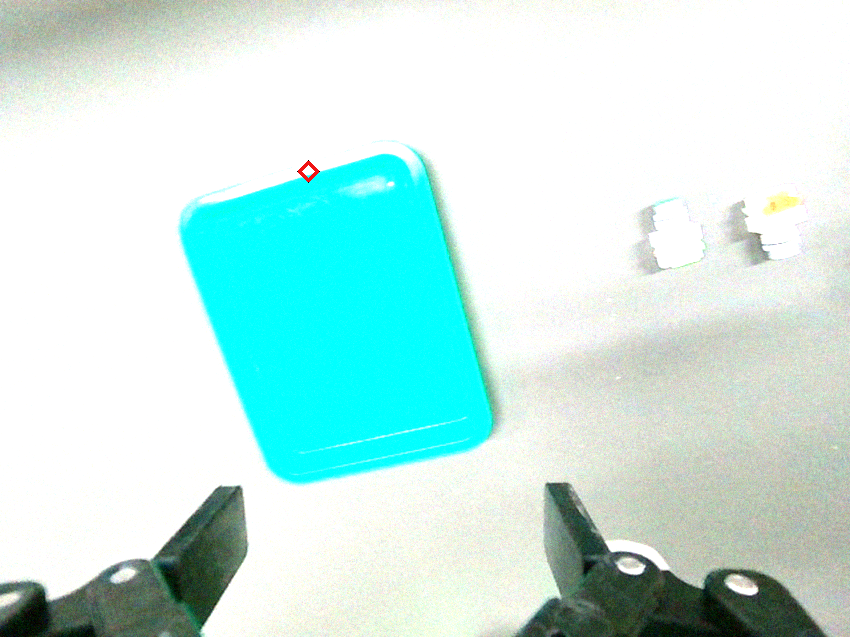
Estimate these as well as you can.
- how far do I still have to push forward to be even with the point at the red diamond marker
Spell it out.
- three hundred fifty-six millimetres
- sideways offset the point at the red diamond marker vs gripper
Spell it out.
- one hundred eight millimetres left
